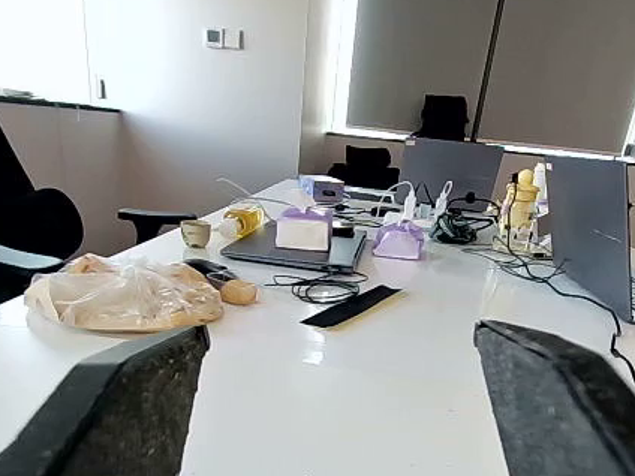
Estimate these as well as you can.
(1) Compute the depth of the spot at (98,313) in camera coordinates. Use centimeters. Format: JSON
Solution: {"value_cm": 47.3}
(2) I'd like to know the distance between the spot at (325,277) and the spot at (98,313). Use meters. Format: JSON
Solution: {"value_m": 0.345}
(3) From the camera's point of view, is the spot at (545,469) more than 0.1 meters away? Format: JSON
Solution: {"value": false}
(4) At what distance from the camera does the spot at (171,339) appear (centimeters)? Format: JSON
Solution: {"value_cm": 8.5}
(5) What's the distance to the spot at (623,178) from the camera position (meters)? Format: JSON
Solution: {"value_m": 0.624}
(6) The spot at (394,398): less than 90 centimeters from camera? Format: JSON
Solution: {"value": true}
